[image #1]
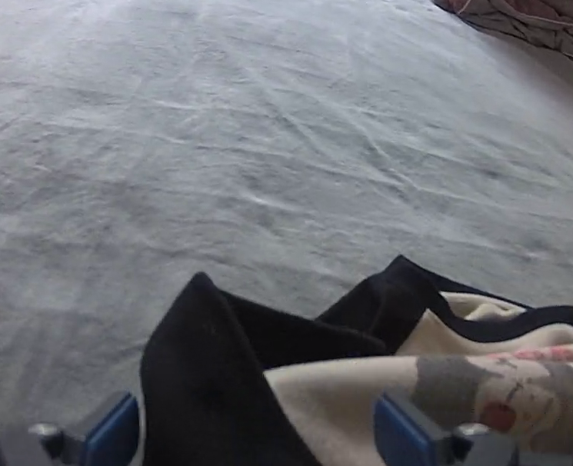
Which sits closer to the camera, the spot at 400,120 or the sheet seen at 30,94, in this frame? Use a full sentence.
Depth-wise, of the spot at 400,120 and the sheet seen at 30,94, the nearer is the sheet seen at 30,94.
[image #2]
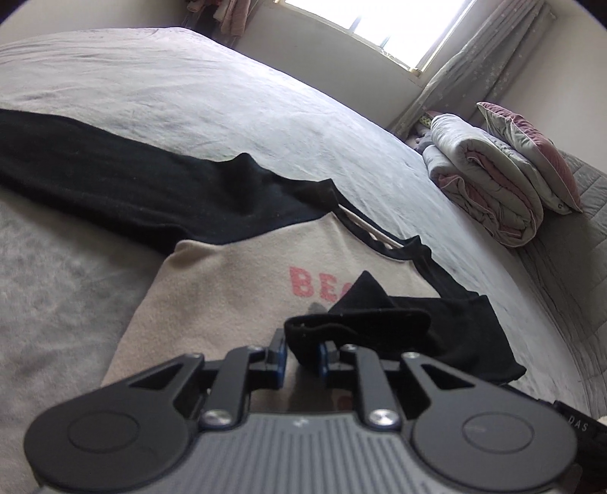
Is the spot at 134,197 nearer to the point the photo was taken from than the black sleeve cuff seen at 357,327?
no
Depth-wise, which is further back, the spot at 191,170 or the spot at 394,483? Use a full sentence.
Of the two, the spot at 191,170 and the spot at 394,483, the farther is the spot at 191,170.
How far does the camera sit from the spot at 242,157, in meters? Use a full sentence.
Seen from the camera, the spot at 242,157 lies at a depth of 0.261 m.
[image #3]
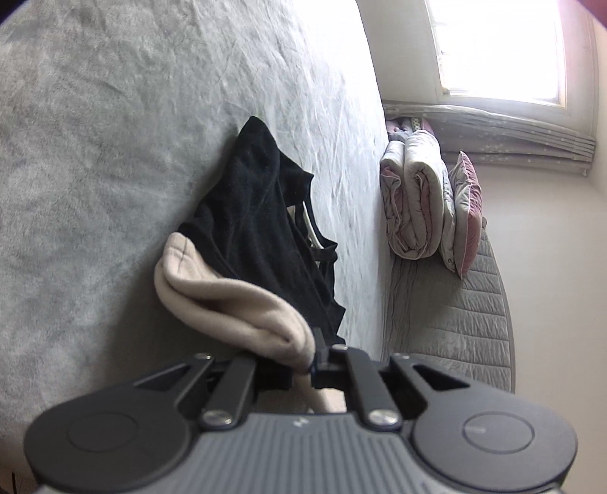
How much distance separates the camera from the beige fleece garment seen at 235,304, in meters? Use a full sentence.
The range from the camera to the beige fleece garment seen at 235,304 is 0.111 m.
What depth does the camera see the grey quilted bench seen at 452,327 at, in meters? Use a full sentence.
The distance between the lens and the grey quilted bench seen at 452,327 is 1.136 m.
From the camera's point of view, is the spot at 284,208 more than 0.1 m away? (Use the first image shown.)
yes
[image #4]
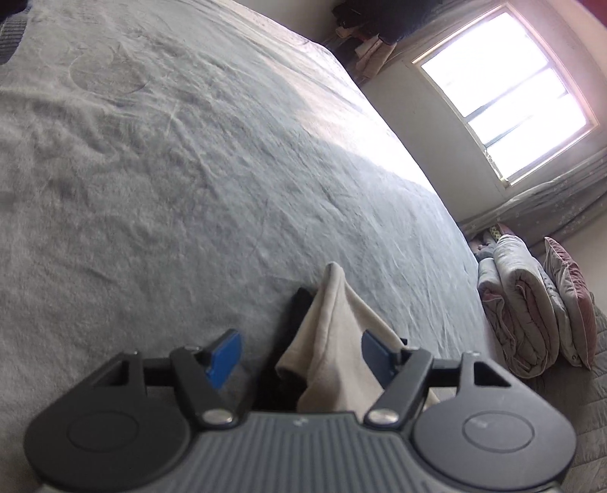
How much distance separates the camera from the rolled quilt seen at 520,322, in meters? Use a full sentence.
The rolled quilt seen at 520,322 sits 0.842 m from the camera.
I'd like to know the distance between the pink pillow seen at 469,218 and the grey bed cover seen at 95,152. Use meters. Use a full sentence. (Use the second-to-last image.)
The pink pillow seen at 469,218 and the grey bed cover seen at 95,152 are 1.293 m apart.
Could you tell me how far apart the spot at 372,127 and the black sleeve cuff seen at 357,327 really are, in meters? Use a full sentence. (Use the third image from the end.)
The spot at 372,127 and the black sleeve cuff seen at 357,327 are 1.131 m apart.
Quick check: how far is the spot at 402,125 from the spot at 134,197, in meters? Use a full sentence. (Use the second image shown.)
Taking depth into account, the spot at 402,125 and the spot at 134,197 are 2.252 m apart.
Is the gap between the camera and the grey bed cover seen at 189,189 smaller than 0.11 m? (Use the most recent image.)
no
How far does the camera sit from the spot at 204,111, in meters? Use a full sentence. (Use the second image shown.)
The depth of the spot at 204,111 is 0.359 m.
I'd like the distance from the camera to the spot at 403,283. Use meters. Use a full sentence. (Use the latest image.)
From the lens, the spot at 403,283 is about 0.396 m away.
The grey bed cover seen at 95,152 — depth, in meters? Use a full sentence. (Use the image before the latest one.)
The camera is separated from the grey bed cover seen at 95,152 by 0.118 m.
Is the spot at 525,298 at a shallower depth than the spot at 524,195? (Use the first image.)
yes
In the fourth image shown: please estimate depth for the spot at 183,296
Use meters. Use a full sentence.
The range from the camera to the spot at 183,296 is 0.152 m.
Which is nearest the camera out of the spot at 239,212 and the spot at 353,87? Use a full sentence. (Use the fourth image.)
Looking at the spot at 239,212 and the spot at 353,87, the camera sits closer to the spot at 239,212.
